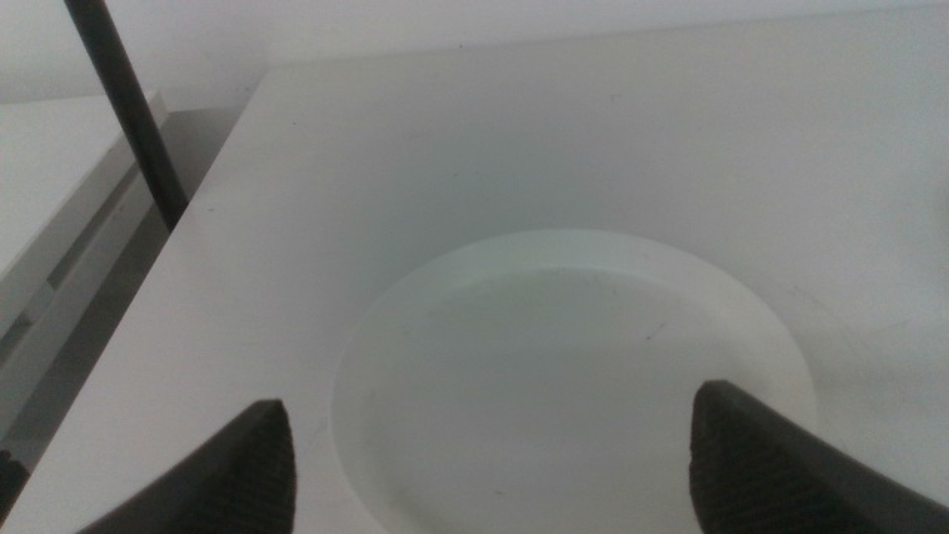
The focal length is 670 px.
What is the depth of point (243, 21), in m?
0.603
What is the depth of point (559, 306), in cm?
31.9
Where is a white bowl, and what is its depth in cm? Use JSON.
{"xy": [571, 387], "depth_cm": 27.8}
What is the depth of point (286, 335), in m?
0.328
